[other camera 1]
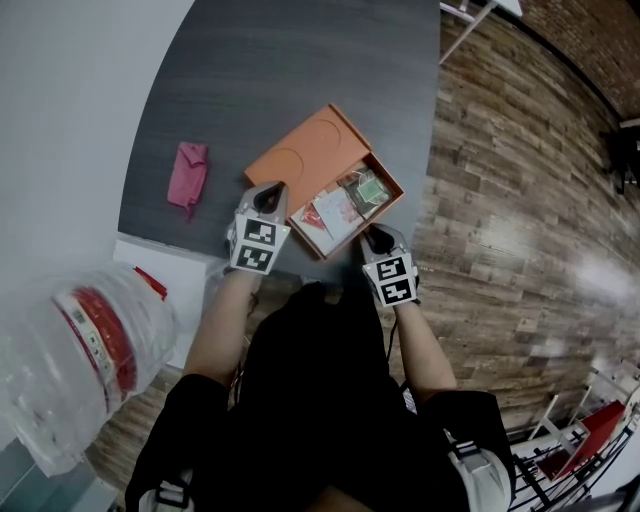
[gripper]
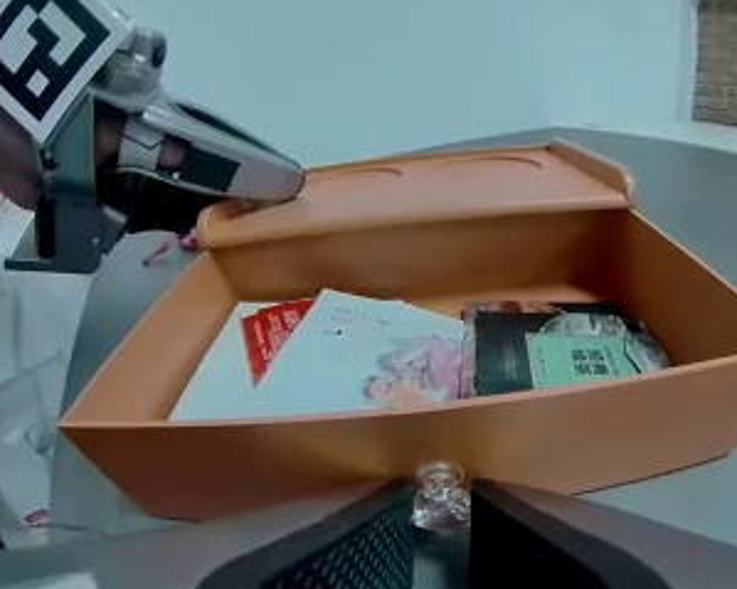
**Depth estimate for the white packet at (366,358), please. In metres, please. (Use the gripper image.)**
0.151

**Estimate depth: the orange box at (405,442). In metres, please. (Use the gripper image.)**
0.105

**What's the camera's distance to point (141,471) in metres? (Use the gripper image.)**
0.121

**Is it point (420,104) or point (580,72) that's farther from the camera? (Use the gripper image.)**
point (580,72)

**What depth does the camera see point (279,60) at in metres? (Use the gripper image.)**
0.591

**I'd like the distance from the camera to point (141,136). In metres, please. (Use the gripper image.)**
0.172

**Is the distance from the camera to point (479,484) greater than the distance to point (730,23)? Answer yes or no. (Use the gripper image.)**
No

